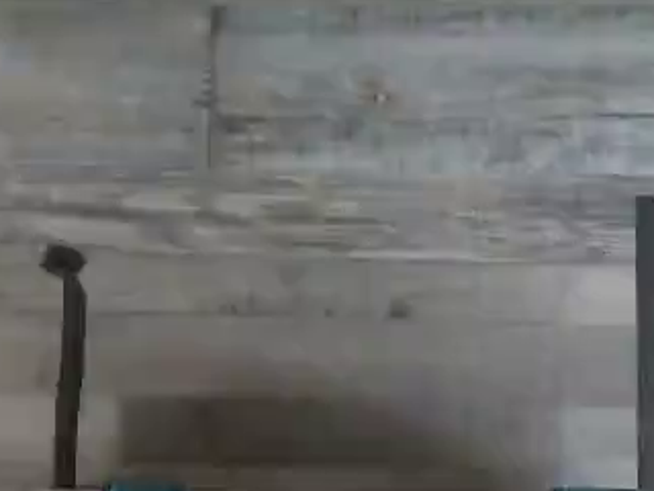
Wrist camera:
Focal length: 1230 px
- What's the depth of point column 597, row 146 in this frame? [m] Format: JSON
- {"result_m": 1.003}
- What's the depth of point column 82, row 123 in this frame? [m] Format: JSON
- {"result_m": 0.998}
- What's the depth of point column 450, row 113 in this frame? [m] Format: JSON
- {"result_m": 1.002}
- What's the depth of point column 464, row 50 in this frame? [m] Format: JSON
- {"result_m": 1.007}
